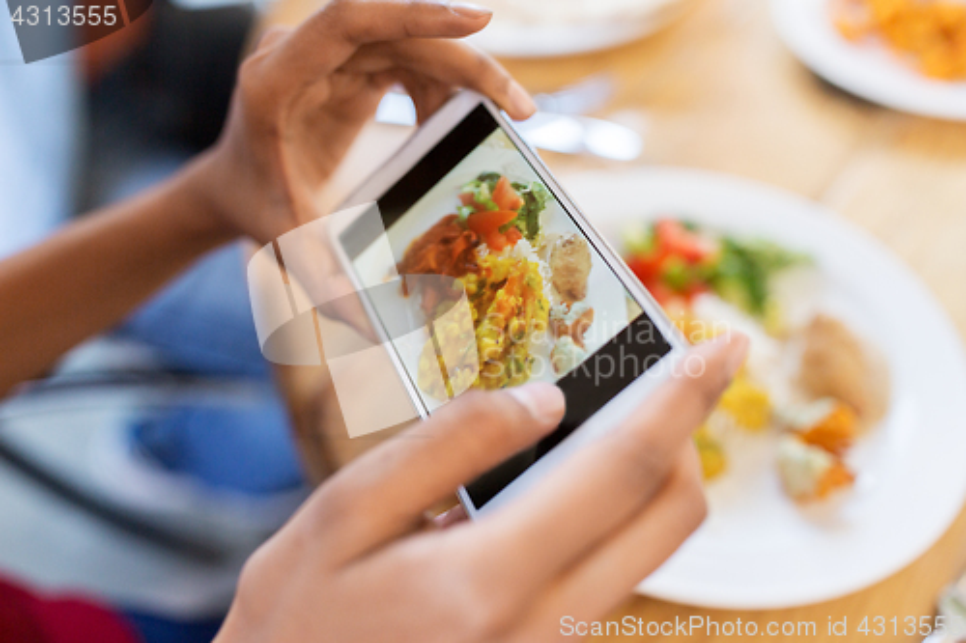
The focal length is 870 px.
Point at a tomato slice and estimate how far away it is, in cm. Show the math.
Location: (682, 240)
Endpoints: (655, 226), (710, 253)
Size in the image = sqrt((710 - 655)^2 + (253 - 226)^2) = 61 px
Actual size: about 3.8 cm
Distance = focal length * actual size / size in the image = 870 * 3.8 / 61 = 54.2 cm
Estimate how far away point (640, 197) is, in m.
0.57
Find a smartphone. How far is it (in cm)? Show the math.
Location: (495, 265)
Endpoints: (410, 141), (603, 431)
Size in the image = sqrt((603 - 410)^2 + (431 - 141)^2) = 348 px
Actual size: about 11.3 cm
Distance = focal length * actual size / size in the image = 870 * 11.3 / 348 = 28.2 cm
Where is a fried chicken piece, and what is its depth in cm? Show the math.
Location: (843, 369)
Endpoints: (808, 325), (881, 416)
Size in the image = sqrt((881 - 808)^2 + (416 - 325)^2) = 117 px
Actual size: about 6.4 cm
Distance = focal length * actual size / size in the image = 870 * 6.4 / 117 = 47.6 cm
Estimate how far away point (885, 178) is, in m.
0.57
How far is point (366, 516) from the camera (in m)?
0.25
